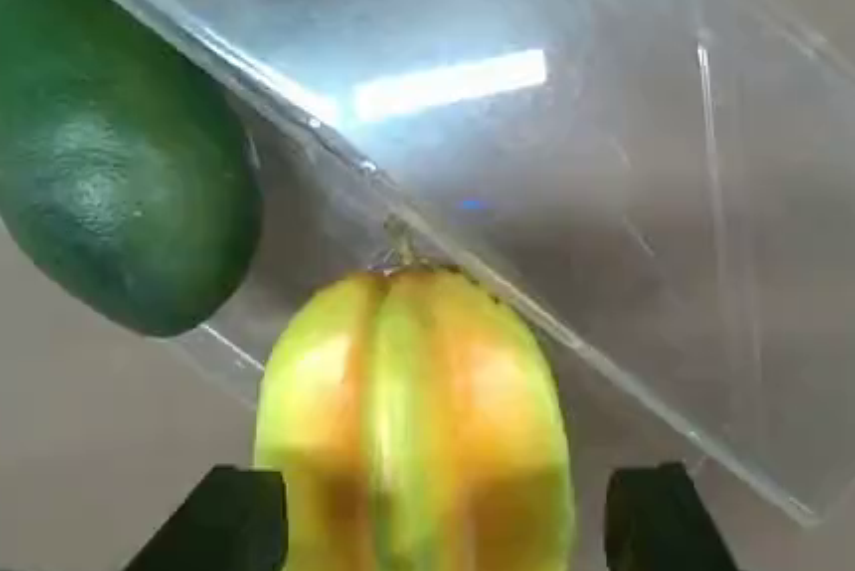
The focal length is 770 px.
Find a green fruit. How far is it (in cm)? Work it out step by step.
Location: (112, 144)
Edge pixels: (18, 243), (172, 47)
Size in pixels = sqrt((172 - 18)^2 + (243 - 47)^2) = 249 px
True size ≈ 5.5 cm
Distance from the camera = focal length * true size / size in pixels = 770 * 5.5 / 249 = 17.0 cm
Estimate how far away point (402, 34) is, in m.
0.239
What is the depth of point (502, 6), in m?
0.237
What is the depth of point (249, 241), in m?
0.186
